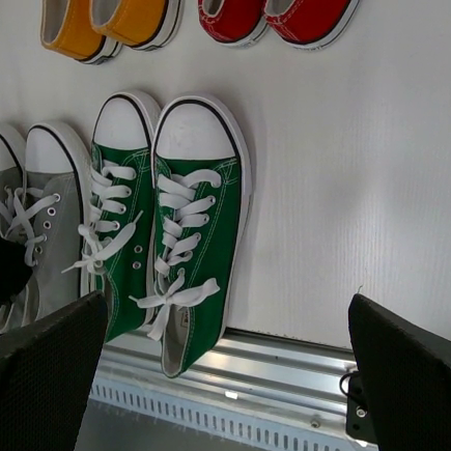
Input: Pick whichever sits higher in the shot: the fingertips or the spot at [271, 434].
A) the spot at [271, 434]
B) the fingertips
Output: B) the fingertips
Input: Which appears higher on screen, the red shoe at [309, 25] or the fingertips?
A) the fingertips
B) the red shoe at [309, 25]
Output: B) the red shoe at [309, 25]
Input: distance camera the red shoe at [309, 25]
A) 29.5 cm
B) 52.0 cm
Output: A) 29.5 cm
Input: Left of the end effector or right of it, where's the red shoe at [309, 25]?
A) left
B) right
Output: B) right
